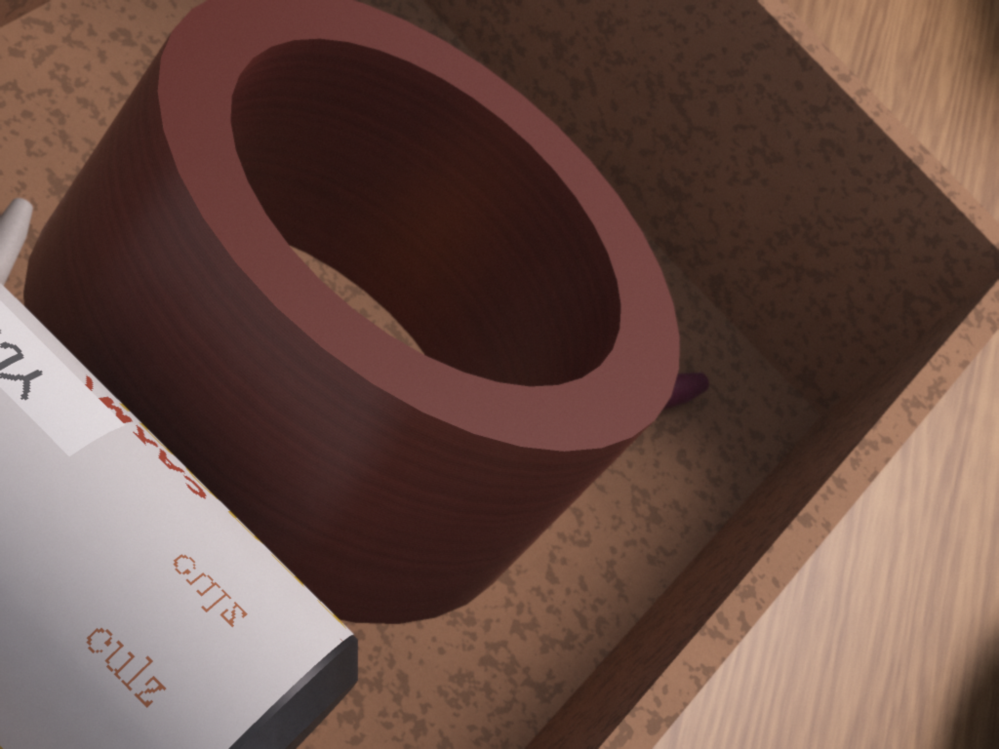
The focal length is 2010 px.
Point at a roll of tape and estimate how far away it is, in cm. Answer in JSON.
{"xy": [415, 226], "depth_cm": 37.9}
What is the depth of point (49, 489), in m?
0.265
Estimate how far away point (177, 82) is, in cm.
31.2
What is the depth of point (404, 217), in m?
0.379
